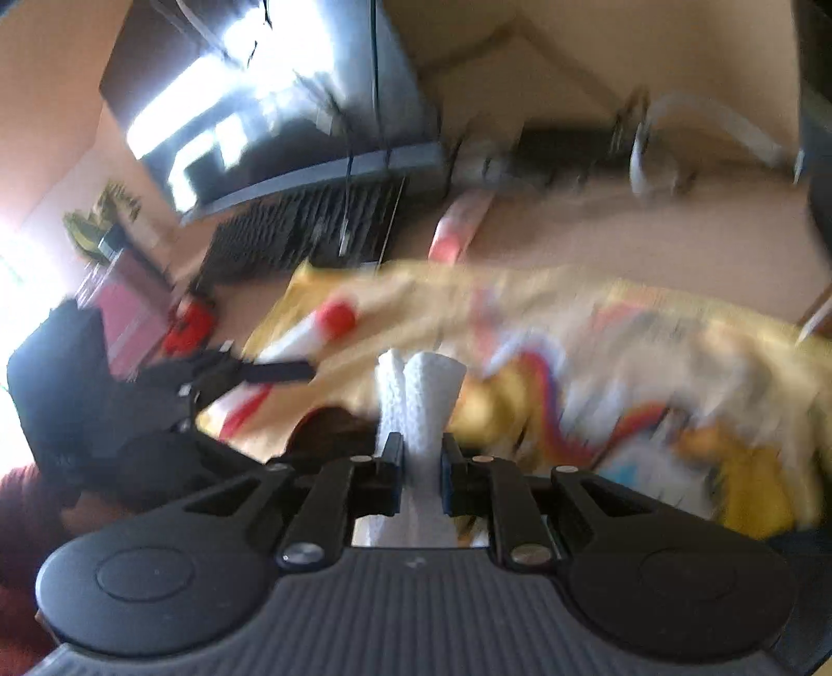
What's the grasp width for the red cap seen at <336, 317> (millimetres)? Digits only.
39
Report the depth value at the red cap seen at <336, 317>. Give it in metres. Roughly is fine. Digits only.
0.34
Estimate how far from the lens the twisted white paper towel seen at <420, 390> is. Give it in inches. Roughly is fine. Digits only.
5
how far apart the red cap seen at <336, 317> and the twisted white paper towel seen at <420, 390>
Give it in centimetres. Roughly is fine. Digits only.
23
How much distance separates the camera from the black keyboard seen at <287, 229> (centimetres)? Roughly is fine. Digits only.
47
